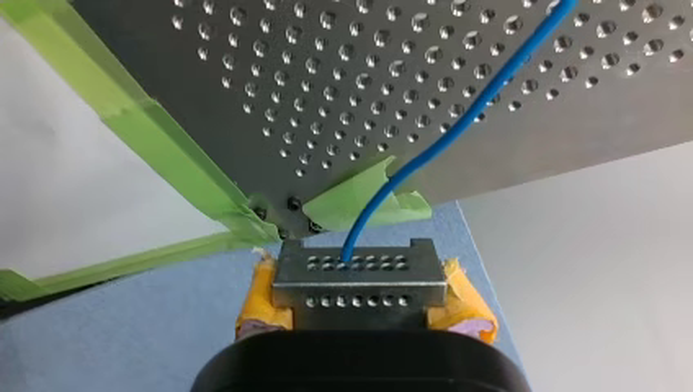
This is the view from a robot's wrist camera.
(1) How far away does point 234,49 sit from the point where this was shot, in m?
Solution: 0.263m.
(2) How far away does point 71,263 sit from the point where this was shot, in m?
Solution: 0.455m.
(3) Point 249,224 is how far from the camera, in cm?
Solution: 38.4cm.
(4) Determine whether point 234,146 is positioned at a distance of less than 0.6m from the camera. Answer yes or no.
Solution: Yes.
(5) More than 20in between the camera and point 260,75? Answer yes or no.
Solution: No.
